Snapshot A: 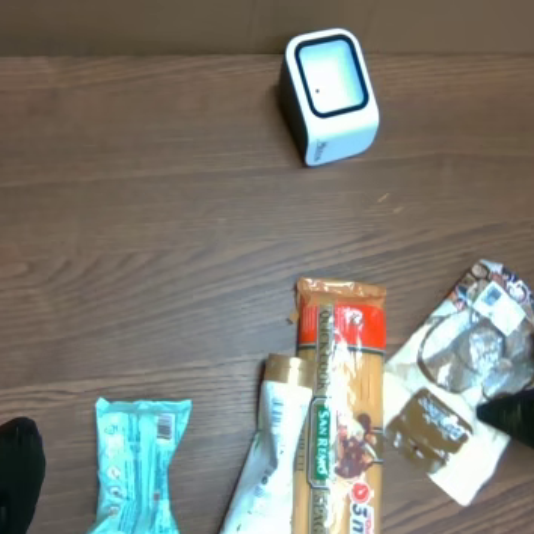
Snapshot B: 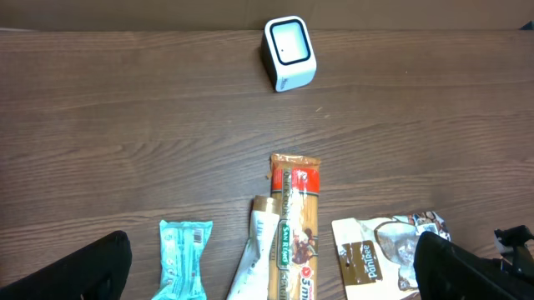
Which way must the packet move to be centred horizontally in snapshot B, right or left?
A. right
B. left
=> A. right
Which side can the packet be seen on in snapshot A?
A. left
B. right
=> B. right
